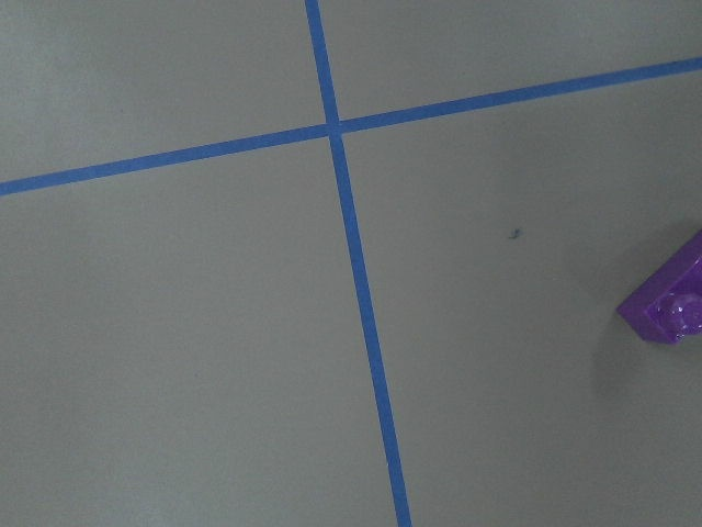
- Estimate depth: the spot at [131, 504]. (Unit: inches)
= 15.0
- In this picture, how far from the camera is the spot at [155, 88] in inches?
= 15.5
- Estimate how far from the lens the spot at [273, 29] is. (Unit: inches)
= 15.5
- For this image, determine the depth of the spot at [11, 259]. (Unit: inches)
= 15.3
